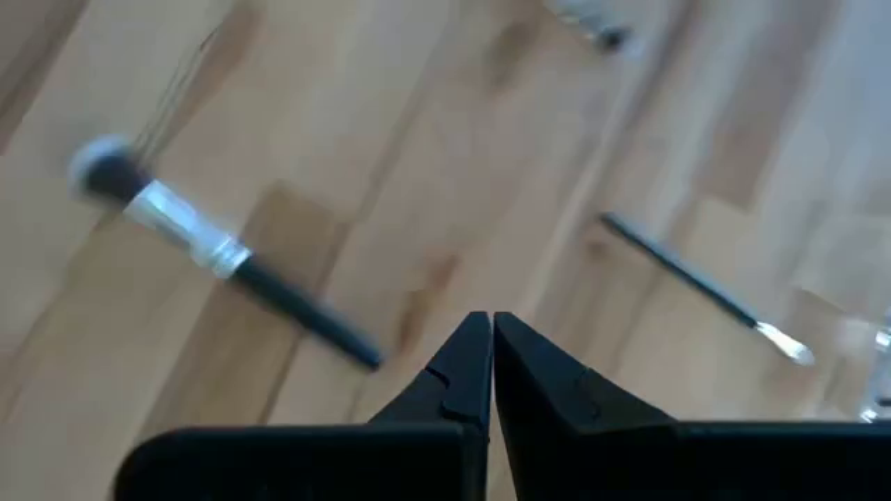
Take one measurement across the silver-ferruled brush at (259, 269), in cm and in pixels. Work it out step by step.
Actual span ≈ 14.1 cm
Edges: (79, 150), (378, 349)
Apparent span = √((378 − 79)² + (349 − 150)²) = 359 px
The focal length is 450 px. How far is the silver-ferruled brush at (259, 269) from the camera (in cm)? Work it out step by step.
Distance = focal length × actual span / apparent span = 450 × 14.1 / 359 = 17.7 cm
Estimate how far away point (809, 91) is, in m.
0.243
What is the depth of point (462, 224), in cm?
20.5
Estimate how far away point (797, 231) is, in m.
0.243
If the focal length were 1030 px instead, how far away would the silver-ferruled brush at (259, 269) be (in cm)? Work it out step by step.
Distance = focal length × actual span / apparent span = 1030 × 14.1 / 359 = 40.5 cm
